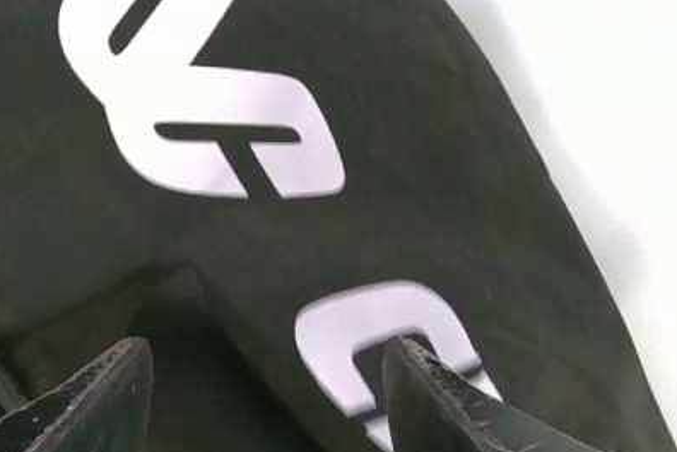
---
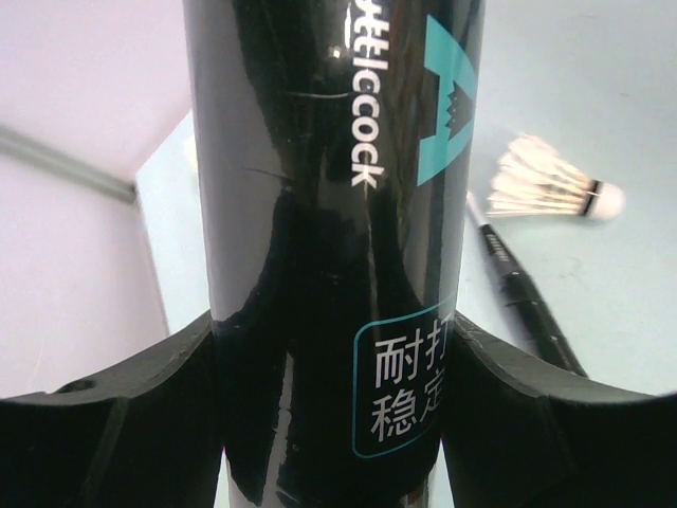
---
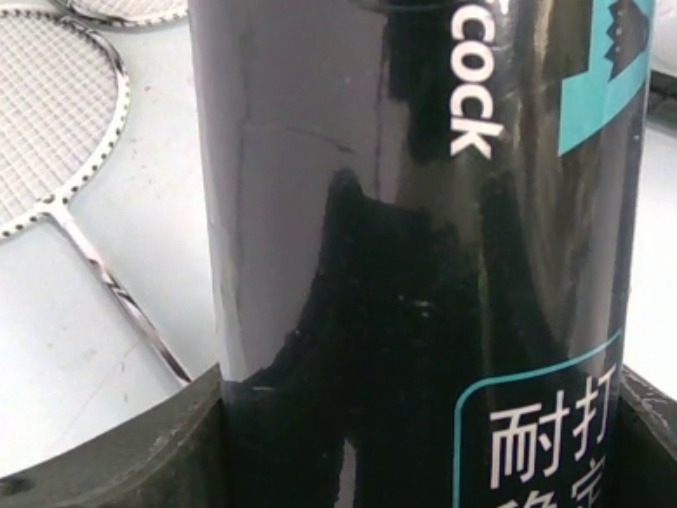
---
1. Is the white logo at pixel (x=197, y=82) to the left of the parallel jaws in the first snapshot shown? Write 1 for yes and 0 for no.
1
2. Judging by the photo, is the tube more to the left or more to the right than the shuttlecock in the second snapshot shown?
Left
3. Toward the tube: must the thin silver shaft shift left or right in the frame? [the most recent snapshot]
Right
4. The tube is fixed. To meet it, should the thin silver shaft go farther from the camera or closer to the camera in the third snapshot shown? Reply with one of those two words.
Closer
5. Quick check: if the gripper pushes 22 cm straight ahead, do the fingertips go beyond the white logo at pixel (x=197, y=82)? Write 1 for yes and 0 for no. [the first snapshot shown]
1
